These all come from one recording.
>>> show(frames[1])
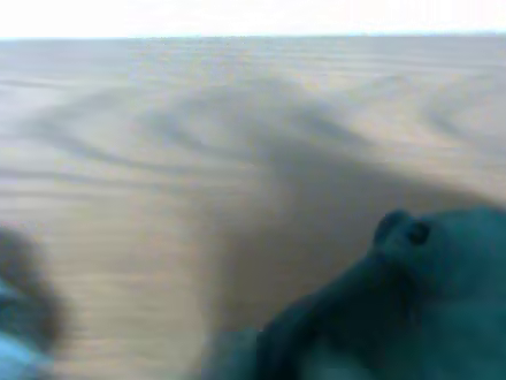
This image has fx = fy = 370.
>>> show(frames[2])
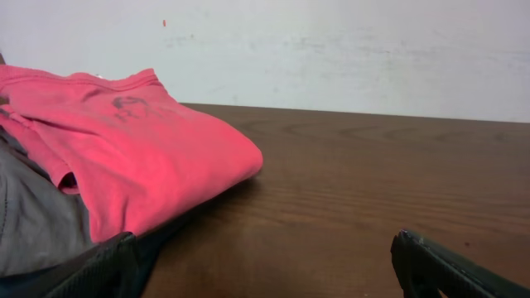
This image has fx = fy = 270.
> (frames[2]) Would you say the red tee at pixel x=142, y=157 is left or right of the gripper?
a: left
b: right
a
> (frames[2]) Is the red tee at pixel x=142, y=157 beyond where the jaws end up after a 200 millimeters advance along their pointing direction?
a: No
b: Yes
a
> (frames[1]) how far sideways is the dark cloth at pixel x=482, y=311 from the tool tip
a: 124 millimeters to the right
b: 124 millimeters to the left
a
